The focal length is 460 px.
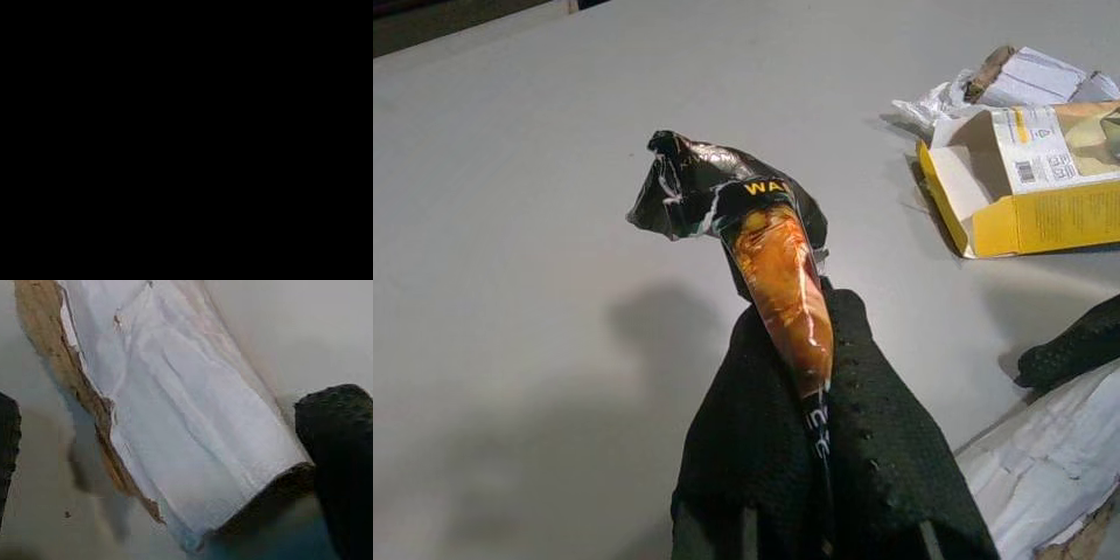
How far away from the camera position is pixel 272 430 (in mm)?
80

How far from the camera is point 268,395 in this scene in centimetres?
8.7

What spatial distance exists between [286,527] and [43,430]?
0.181ft

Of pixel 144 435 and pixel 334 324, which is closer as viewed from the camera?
pixel 144 435

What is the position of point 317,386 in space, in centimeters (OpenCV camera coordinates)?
(3.0, -0.8, 11.1)

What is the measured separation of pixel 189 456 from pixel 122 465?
2.0 cm

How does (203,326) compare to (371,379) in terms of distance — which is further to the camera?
(371,379)

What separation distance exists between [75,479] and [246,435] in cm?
4.0

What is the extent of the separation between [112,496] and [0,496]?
0.080 ft

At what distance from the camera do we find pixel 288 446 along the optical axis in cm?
8.1

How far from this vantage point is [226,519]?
0.077 metres

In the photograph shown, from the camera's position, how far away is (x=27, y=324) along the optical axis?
110 millimetres

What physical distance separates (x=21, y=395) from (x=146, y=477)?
40 millimetres

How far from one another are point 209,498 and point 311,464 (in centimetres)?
2.1

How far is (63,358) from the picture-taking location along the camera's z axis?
0.106 metres

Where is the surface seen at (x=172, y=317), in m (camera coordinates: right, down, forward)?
(-0.003, -0.020, 0.090)

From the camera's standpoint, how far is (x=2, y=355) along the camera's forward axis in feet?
0.345

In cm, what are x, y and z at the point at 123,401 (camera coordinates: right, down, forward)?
(-1.2, -0.4, 8.9)

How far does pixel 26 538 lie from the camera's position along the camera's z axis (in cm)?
9.3

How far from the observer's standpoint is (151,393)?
0.085m
